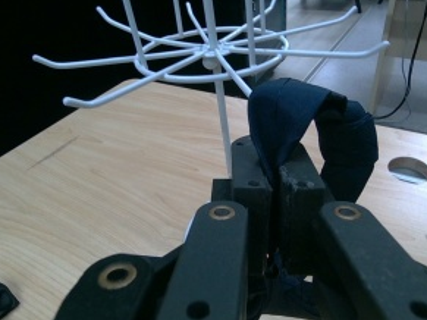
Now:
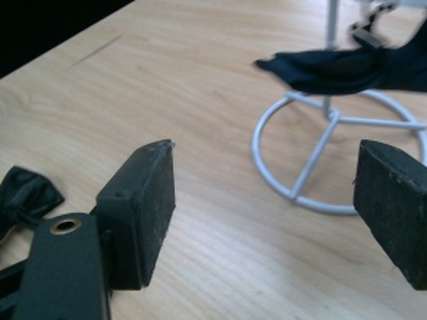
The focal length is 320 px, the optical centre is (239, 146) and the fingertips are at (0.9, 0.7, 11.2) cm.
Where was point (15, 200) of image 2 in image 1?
out of view
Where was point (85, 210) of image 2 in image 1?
[38, 313]
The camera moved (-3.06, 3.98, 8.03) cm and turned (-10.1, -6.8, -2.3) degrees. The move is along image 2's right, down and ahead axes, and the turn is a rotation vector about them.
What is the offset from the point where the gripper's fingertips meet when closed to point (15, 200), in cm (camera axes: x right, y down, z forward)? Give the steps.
Match in image 1: out of view, so can't triangulate
Depth by eye ≈ 23.6 cm
Right of the camera ≈ -16.7 cm
Down from the camera ≈ 4.0 cm
Offset = (right, down, depth) - fingertips = (-16.7, 4.0, 23.6) - (0.9, 0.7, 11.2) = (-17.6, 3.3, 12.4) cm
Between the fingers? no
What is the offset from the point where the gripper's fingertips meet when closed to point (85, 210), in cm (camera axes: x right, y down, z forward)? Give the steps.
Match in image 1: (38, 313)
Lens distortion: small
With the camera's turn undone = (38, 313) rotated by (10.1, 6.8, 2.3) degrees = (94, 233)
Parallax in y = 233 - 210 = 23 px
Pixels from centre = 233 - 146 = 87 px
Depth = (focal length * move down - pixels from centre * move ahead) / parallax = (320 * 3.98 - 87 * 8.03) / 23 = (1273.6 - 698.61) / 23 = 574.99 / 23 = 25.0 cm
Right of the camera = (x - centre x) * depth / focal length = (85 - 239) * 25.0 / 320 = -12.0 cm
Down from the camera = (y - centre y) * depth / focal length = (210 - 146) * 25.0 / 320 = 5.0 cm
Offset = (right, down, depth) - fingertips = (-12.0, 5.0, 25.0) - (0.9, 0.7, 11.2) = (-12.9, 4.3, 13.8) cm
Between the fingers? no
